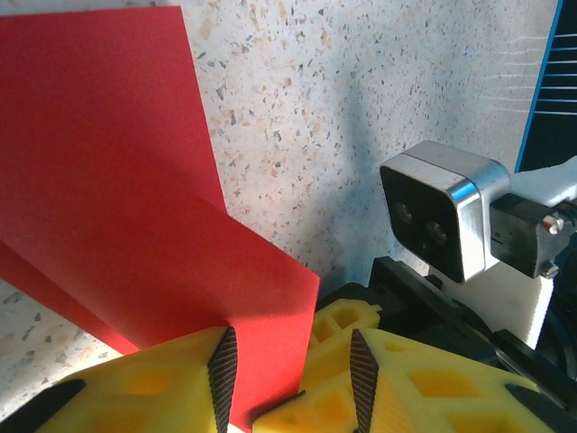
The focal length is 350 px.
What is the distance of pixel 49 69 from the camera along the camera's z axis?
0.238ft

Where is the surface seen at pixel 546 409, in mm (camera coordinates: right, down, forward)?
(42, 31, 56)

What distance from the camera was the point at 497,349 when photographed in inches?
5.27

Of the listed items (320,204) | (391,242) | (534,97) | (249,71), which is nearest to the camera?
(249,71)

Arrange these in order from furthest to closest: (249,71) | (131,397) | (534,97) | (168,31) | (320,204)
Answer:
(534,97)
(320,204)
(249,71)
(168,31)
(131,397)

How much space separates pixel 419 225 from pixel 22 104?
12.3cm

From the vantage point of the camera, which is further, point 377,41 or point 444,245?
point 377,41

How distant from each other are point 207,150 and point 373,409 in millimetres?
81

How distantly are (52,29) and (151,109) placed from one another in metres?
0.03

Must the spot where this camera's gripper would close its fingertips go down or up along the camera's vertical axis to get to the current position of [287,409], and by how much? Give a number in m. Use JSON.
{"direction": "down", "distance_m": 0.032}

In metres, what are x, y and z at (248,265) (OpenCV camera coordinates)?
(-0.011, 0.013, 0.093)

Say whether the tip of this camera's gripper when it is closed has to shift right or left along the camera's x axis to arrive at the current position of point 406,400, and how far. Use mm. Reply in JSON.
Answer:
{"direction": "right", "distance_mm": 18}

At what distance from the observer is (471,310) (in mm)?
150

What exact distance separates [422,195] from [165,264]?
0.09 meters

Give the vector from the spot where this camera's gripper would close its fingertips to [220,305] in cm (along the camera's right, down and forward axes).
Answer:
(-2.0, -1.0, 0.2)

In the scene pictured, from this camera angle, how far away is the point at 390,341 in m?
0.08

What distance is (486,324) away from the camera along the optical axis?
0.15m

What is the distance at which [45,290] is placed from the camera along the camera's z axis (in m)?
0.08

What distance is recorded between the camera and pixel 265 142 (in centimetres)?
12.5

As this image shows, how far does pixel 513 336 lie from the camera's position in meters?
0.13

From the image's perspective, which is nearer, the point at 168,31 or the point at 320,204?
the point at 168,31

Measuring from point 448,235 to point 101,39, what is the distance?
11.6cm

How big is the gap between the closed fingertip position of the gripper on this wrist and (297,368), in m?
0.03

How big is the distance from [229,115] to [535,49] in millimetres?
482

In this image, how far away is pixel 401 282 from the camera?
0.16 m

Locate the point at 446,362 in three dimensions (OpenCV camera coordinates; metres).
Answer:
(0.032, 0.029, 0.070)
